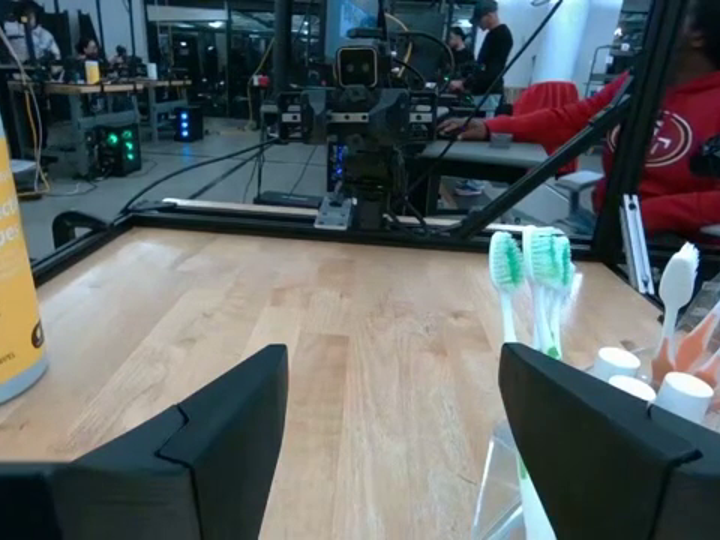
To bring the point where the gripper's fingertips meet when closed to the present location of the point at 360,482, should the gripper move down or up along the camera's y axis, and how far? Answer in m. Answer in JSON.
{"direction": "down", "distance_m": 0.116}

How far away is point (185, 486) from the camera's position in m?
0.055

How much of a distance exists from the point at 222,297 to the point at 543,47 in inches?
214.45

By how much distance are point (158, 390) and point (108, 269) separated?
27.5cm

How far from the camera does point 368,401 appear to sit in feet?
1.270

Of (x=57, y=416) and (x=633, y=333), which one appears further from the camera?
(x=633, y=333)

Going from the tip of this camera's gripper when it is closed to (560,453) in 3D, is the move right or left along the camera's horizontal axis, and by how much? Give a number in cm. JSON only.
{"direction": "right", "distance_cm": 2.7}

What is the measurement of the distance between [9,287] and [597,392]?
1.246 ft

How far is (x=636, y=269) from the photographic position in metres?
0.667

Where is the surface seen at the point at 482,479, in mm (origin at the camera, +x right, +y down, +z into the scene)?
(81, 139, 321)

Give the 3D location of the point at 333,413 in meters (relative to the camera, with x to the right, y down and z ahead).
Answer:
(-0.020, 0.110, 0.370)

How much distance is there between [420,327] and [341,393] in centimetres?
14.5

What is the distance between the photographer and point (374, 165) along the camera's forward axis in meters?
0.700

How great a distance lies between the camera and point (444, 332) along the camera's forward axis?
50.5 centimetres

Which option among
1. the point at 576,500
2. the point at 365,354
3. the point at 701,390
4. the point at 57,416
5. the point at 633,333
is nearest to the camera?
the point at 576,500

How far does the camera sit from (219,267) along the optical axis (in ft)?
2.029

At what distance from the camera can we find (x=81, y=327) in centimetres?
45.5

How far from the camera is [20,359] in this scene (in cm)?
34.7

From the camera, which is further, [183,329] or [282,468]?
[183,329]

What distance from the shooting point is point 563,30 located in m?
4.933

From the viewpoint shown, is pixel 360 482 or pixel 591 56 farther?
pixel 591 56

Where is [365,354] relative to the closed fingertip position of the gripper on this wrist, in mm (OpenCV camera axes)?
(-2, 59, 343)

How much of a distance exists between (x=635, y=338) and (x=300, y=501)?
1.349 feet

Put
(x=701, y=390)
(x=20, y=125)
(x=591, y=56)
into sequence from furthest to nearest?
(x=591, y=56), (x=20, y=125), (x=701, y=390)

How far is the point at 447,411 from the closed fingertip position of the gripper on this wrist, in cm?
29.5

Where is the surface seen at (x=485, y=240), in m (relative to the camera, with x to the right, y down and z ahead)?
(0.191, -0.044, 0.750)
